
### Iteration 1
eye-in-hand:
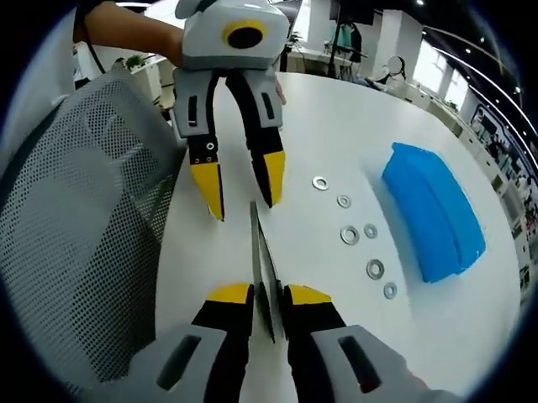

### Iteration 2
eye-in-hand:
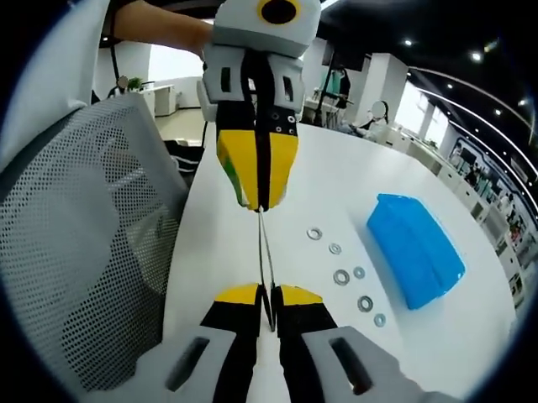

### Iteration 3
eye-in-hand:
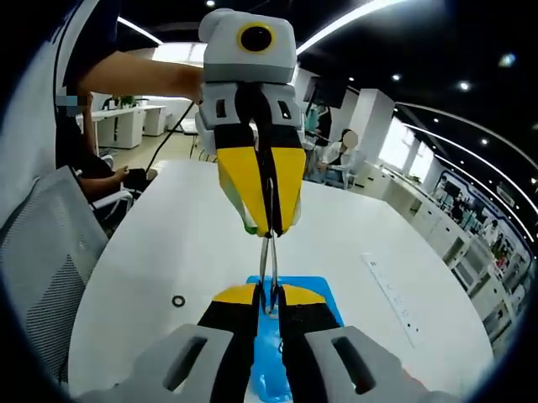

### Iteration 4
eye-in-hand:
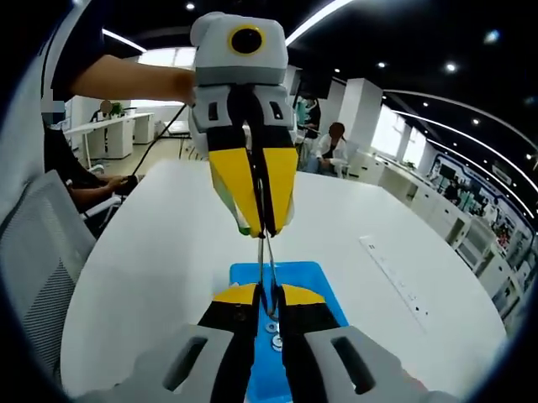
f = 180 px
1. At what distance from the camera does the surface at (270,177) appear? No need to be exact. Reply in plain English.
By my estimate, the surface at (270,177) is 10 cm from the camera.
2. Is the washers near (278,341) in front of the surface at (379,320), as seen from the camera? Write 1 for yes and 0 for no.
1
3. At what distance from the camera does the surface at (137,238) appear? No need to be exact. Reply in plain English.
The camera is separated from the surface at (137,238) by 25 cm.
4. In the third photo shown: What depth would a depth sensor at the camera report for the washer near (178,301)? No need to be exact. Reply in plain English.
The estimated depth of the washer near (178,301) from the camera is 20 cm.
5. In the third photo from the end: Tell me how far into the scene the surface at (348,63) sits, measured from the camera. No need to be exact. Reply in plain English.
The distance between the lens and the surface at (348,63) is 121 cm.
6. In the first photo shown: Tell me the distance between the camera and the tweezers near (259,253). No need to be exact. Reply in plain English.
From the lens, the tweezers near (259,253) are about 14 cm away.
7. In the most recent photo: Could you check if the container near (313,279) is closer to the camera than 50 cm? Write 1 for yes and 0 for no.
1
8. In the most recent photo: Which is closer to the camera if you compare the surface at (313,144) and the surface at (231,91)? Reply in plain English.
Of the surface at (231,91) and the surface at (313,144), the one nearer the lens is the surface at (231,91).
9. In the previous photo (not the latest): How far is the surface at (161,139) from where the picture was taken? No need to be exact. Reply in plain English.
The camera is separated from the surface at (161,139) by 311 cm.
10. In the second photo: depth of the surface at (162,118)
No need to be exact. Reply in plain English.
Looking through the camera, the surface at (162,118) is about 292 cm away.
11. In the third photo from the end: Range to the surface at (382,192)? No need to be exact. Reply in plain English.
The surface at (382,192) is at a depth of 35 cm.
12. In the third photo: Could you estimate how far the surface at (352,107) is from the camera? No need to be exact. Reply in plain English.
From where the picture was taken, the surface at (352,107) is about 380 cm away.
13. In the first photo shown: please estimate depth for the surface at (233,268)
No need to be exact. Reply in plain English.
The surface at (233,268) sits 13 cm from the camera.
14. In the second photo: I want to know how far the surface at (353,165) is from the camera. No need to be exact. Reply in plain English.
The surface at (353,165) appears at a camera distance of 42 cm.
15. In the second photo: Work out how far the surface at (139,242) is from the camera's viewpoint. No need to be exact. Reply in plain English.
The z-distance from the camera to the surface at (139,242) is 15 cm.
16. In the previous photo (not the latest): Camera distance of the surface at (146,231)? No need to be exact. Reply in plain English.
The camera's distance to the surface at (146,231) comes out to 28 cm.
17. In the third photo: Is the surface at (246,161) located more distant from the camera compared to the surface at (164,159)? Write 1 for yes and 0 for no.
0
